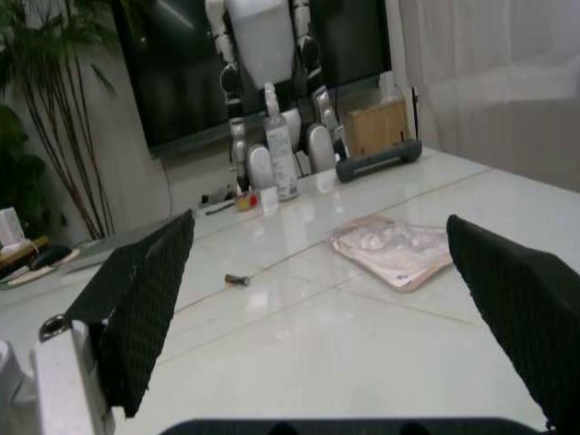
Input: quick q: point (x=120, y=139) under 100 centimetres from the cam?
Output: no
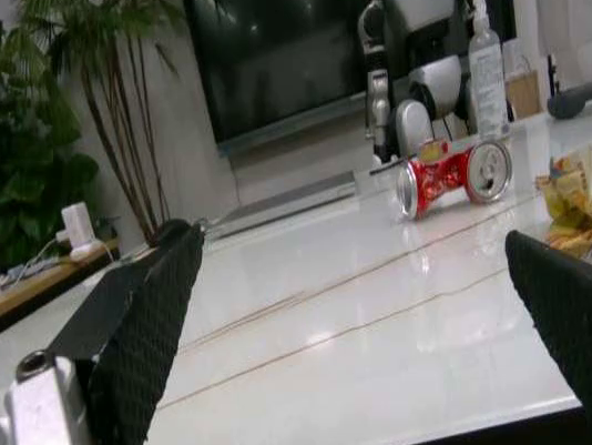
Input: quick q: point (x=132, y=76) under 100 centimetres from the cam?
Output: no
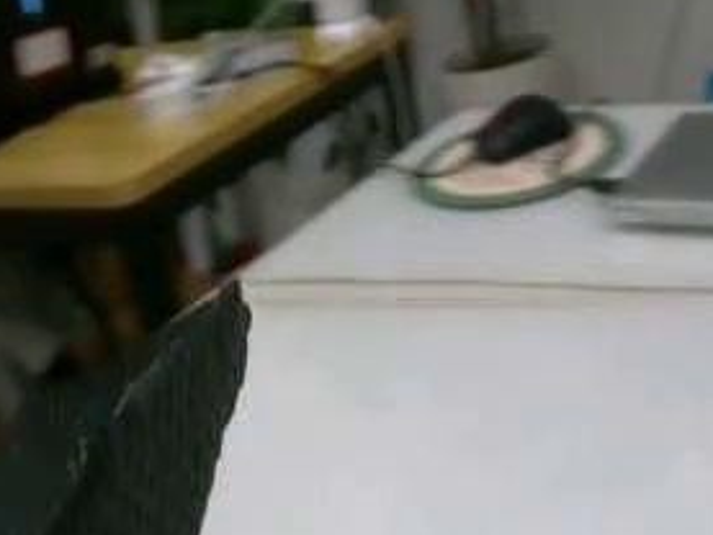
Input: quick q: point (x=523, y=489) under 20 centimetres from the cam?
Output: no
